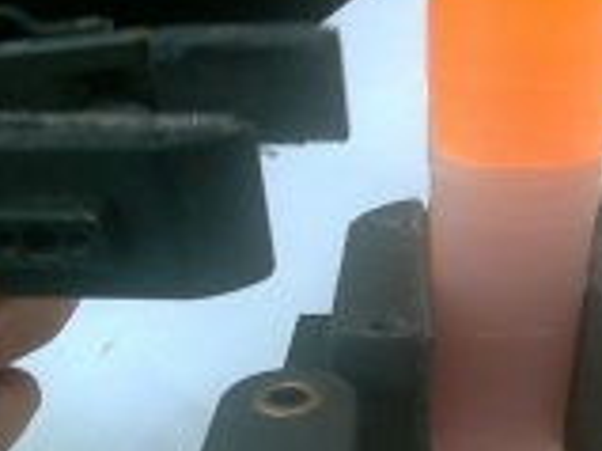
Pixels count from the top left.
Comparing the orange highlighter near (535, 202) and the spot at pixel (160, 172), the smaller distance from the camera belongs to the orange highlighter near (535, 202).
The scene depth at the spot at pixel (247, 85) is 172 mm.
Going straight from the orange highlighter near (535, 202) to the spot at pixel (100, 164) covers 58 mm.
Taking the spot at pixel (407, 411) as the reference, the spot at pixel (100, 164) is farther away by 34 mm.
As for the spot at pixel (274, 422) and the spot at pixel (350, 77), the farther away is the spot at pixel (350, 77).
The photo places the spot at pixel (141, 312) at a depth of 400 mm.
